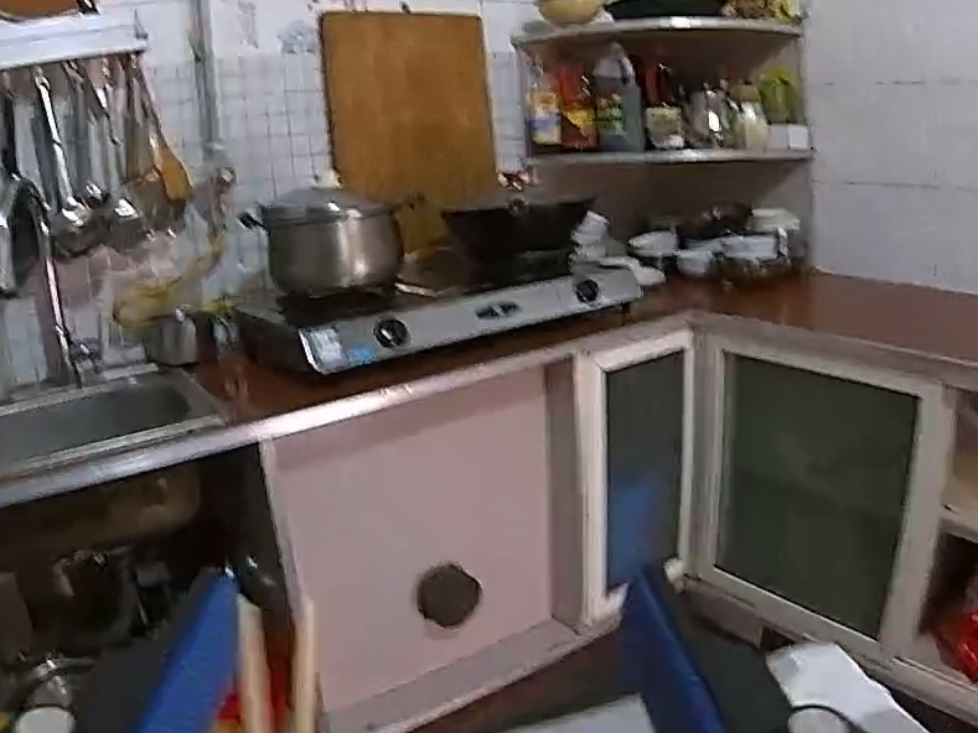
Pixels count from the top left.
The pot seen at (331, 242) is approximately 23 centimeters in width.
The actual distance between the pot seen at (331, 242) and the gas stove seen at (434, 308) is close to 20 centimeters.
